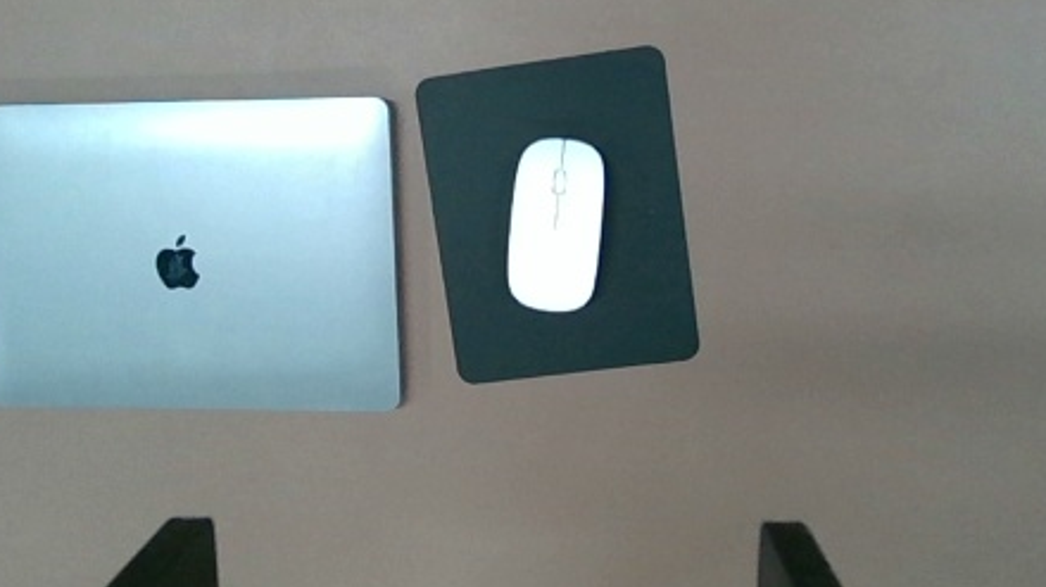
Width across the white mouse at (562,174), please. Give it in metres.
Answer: Somewhere near 0.056 metres.
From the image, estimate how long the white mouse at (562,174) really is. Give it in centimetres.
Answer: close to 11.1 centimetres
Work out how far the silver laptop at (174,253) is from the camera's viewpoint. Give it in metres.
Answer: Approximately 0.623 metres.
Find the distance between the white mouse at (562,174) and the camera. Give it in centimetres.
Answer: Close to 58.7 centimetres.
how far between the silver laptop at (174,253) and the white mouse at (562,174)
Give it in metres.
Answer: They're about 0.269 metres apart.
